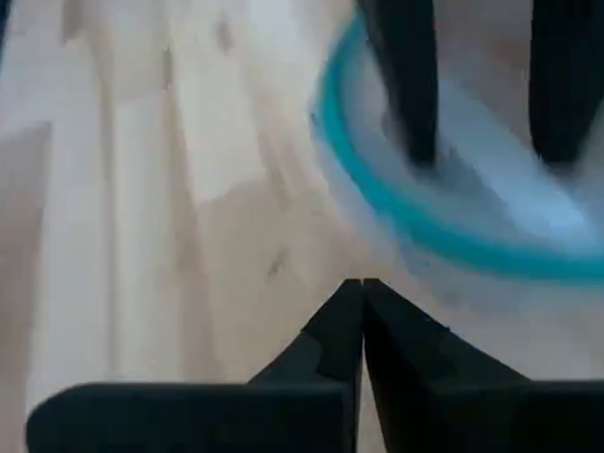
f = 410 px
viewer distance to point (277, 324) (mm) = 178
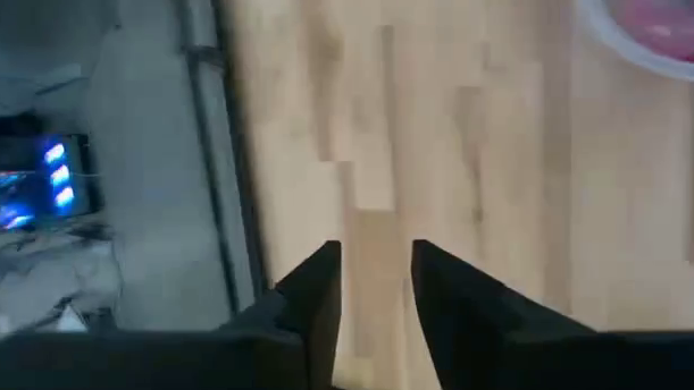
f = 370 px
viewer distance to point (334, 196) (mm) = 416
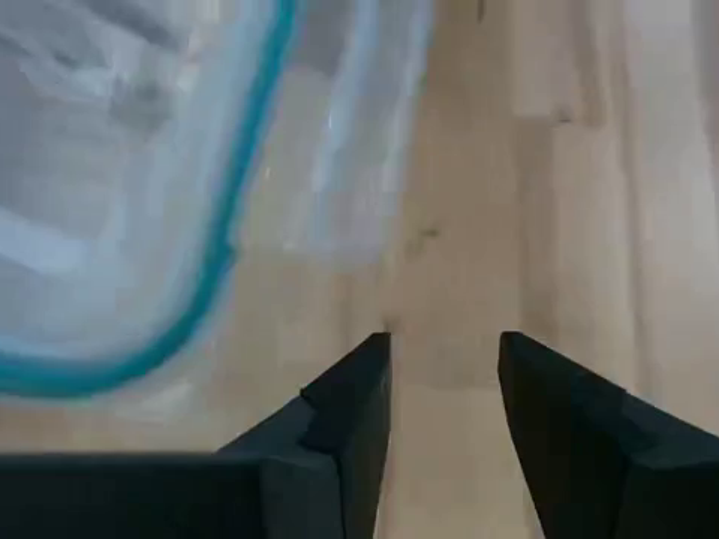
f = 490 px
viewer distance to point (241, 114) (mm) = 173
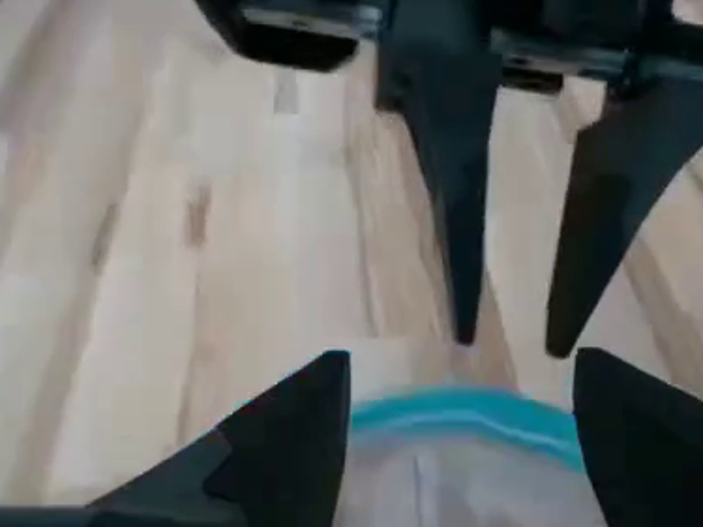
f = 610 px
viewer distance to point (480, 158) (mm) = 144
